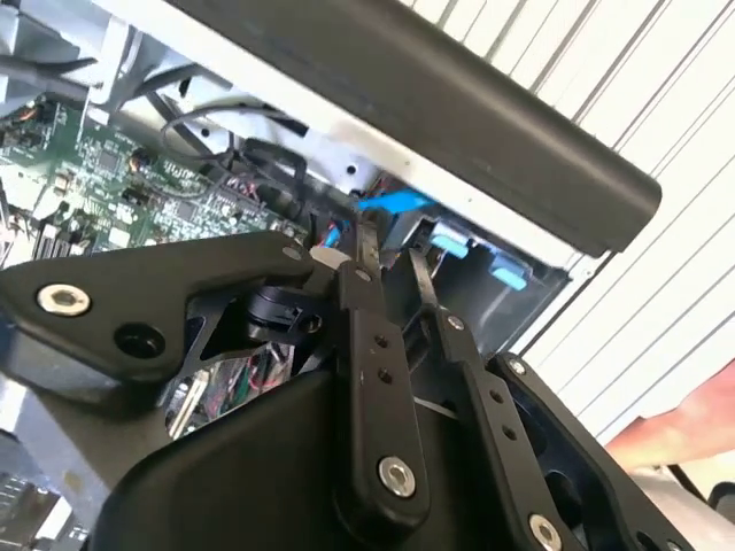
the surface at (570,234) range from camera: 18 centimeters
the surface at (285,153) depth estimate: 20 centimeters
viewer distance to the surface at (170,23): 14 centimeters
